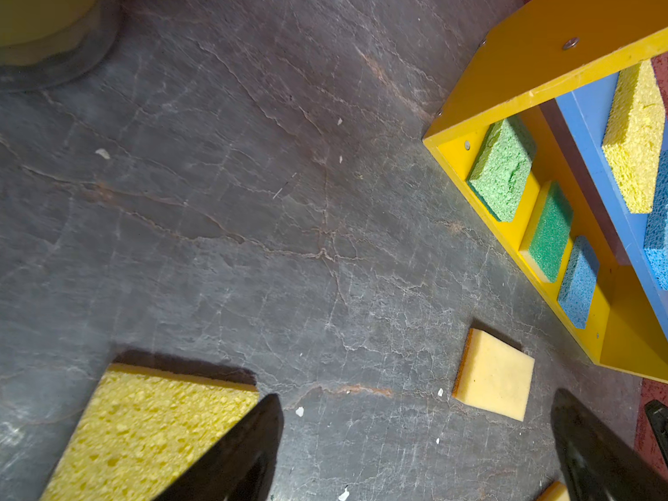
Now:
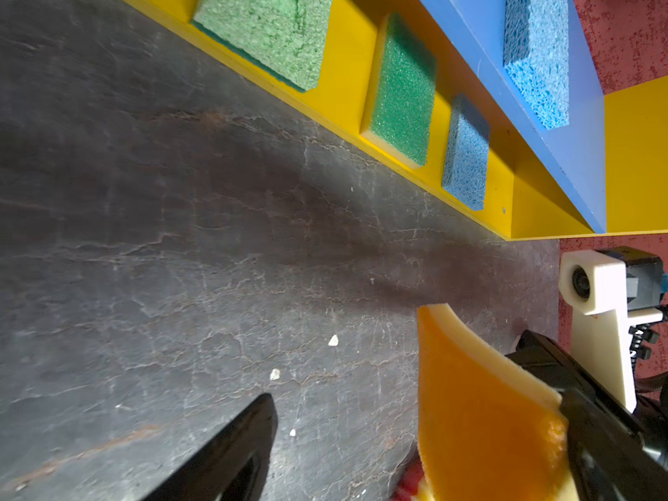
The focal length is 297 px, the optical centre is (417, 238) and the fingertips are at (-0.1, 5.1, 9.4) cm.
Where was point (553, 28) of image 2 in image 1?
out of view
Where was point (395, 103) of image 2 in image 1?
[545, 237]
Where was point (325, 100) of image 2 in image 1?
[506, 227]
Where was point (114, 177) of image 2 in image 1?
[416, 248]
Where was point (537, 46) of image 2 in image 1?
out of view
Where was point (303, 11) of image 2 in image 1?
[514, 180]
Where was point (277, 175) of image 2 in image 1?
[471, 265]
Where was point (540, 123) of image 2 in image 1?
[658, 285]
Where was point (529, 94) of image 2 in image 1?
[656, 266]
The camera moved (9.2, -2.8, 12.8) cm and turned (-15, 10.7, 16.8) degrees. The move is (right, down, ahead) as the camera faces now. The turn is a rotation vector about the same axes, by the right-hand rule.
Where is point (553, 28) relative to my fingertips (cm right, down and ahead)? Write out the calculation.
Same point in image 1: out of view, so can't triangulate
Estimated depth ~ 20.5 cm
Right of the camera ~ 9.4 cm
Down from the camera ~ -13.5 cm
From the fingertips = (right, down, depth) - fingertips = (9.4, -13.5, 20.5) - (-0.1, 5.1, 9.4) = (9.5, -18.6, 11.1) cm
Would the fingertips close on that exact spot? no
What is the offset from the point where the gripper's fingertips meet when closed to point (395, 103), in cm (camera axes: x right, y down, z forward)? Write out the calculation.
Same point in image 1: (545, 237)
Lens distortion: small
Corrected for the turn = (545, 237) rotated by (15, -10.7, -16.8) degrees = (472, 131)
Shift in x = 472 - 395 = 77 px
Pixels from centre = 472 - 417 = 55 px
Depth = (focal length * move right - pixels from centre * move ahead) / shift = (297 * 9.2 - 55 * 12.8) / 77 = (2732.4 - 704) / 77 = 2028.4 / 77 = 26.3 cm
Right of the camera ~ -2.0 cm
Down from the camera ~ -11.2 cm
From the fingertips = (right, down, depth) - fingertips = (-2.0, -11.2, 26.3) - (-0.1, 5.1, 9.4) = (-1.9, -16.3, 16.9) cm
Would the fingertips close on that exact spot? no
